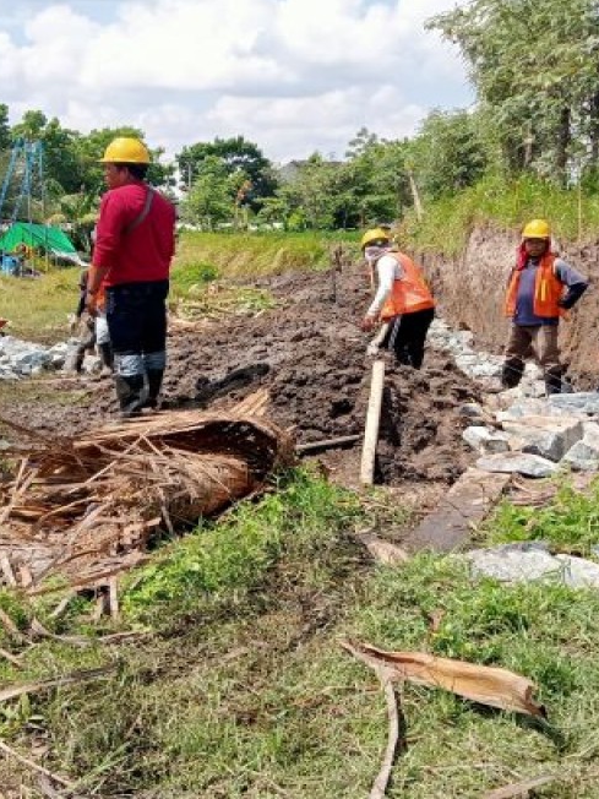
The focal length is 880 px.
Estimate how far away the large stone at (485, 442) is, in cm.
588.3
